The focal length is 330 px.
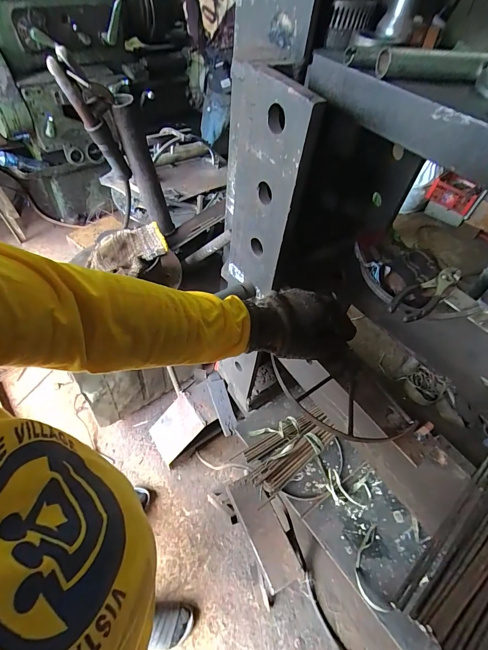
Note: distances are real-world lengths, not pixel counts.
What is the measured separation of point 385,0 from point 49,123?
1.772 metres

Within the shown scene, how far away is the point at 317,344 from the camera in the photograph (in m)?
0.431

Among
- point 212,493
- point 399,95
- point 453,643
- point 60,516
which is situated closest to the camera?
point 60,516

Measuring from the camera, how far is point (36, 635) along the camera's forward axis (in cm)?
19.8

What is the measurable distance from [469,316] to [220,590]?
3.601ft

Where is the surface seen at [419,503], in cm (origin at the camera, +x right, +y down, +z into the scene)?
(26.4, 26.9, 49.2)

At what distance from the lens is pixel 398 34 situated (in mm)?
412

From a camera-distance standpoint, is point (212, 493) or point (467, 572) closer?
point (467, 572)

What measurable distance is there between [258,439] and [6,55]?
1952 mm

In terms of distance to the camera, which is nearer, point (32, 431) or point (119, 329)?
point (32, 431)

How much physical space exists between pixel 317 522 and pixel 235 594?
455 mm

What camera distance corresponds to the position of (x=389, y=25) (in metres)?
0.406

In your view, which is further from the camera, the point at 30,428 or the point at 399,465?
the point at 399,465

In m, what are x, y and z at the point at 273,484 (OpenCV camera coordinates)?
(0.078, 0.429, 0.878)

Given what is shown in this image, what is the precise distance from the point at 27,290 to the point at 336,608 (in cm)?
130.0

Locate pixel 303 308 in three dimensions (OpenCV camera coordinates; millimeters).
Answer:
(79, -23, 436)

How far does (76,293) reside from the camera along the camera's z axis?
11.16 inches

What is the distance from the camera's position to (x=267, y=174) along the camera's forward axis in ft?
1.453

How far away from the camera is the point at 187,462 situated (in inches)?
50.38

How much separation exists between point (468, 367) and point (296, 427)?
0.505 metres

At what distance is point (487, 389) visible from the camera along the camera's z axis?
1.993ft

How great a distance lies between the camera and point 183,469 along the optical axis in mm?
1267

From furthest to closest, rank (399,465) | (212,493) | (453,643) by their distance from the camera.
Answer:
(212,493) > (399,465) > (453,643)
